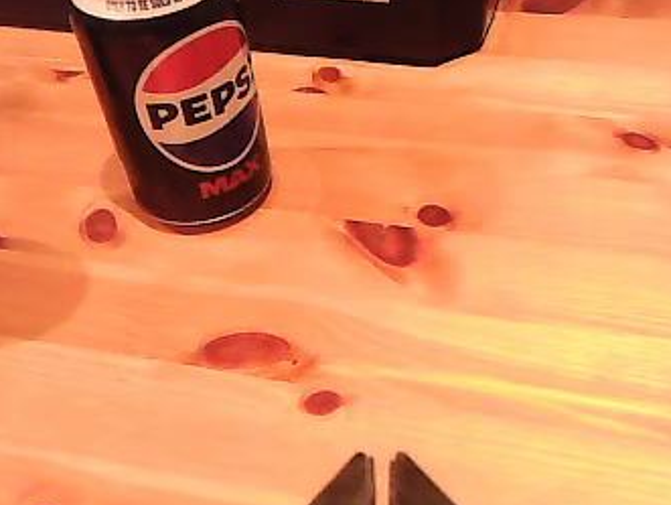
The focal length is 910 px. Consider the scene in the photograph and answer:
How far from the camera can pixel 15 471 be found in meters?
0.324

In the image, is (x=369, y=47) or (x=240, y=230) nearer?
(x=240, y=230)

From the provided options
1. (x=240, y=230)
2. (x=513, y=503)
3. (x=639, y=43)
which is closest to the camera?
(x=513, y=503)

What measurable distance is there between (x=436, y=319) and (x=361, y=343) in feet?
0.102

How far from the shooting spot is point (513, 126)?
439mm

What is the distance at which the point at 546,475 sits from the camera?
298 mm

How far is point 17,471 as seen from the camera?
12.74 inches

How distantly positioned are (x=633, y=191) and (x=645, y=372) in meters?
0.101

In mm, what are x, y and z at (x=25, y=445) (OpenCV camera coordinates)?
(-111, 69, 332)

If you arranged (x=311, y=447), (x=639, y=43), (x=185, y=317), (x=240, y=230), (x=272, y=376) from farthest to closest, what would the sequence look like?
(x=639, y=43) → (x=240, y=230) → (x=185, y=317) → (x=272, y=376) → (x=311, y=447)

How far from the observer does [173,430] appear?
1.080ft

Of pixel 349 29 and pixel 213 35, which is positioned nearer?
pixel 213 35

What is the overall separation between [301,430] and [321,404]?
1.3 cm

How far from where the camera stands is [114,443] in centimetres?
32.8

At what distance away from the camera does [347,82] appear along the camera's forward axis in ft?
1.579

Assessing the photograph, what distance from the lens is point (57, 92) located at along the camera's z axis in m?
0.503

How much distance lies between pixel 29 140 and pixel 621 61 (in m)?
0.303

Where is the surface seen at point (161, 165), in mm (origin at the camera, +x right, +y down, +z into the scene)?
(-71, -36, 380)

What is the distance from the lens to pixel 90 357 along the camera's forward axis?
0.359 m

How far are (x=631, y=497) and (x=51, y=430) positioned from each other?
20.4 centimetres

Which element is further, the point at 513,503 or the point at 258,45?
the point at 258,45

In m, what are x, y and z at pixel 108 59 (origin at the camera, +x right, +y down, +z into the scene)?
(-0.085, -0.072, 0.351)

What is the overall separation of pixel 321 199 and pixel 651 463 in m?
0.187
